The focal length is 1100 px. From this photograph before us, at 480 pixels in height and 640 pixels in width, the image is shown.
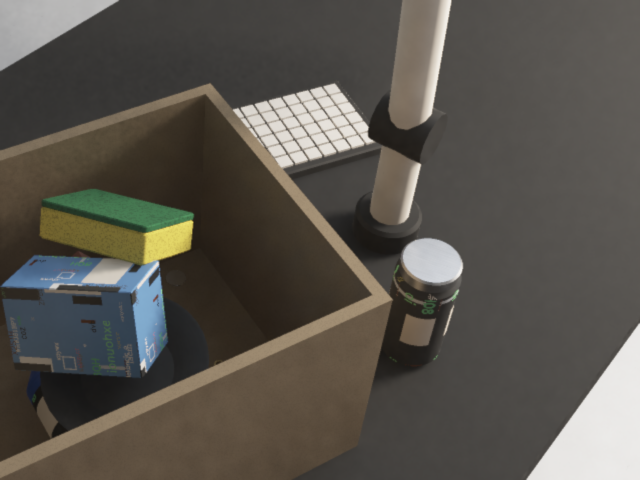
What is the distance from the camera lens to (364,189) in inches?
50.73

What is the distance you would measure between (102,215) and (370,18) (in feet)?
2.324

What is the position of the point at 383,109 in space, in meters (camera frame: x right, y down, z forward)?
(0.064, -0.131, 1.108)

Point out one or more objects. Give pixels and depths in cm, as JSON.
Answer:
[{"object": "sponge", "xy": [116, 226], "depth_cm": 91.3}]

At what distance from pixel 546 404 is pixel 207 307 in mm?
358

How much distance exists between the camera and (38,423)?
1.029 metres

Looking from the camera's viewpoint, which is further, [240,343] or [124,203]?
[240,343]

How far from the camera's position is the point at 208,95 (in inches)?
40.81

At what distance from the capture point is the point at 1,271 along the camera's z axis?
1.046 metres

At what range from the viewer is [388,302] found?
35.07 inches

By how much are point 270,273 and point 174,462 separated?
243mm

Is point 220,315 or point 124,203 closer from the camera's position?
point 124,203

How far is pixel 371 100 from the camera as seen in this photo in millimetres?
1398

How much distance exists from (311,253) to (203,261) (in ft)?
0.823

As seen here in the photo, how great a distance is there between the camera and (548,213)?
4.244 feet

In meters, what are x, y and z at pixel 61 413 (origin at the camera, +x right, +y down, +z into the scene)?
(-0.218, 0.146, 0.932)

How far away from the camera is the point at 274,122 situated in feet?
4.349

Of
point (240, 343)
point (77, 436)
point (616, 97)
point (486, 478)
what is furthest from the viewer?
point (616, 97)
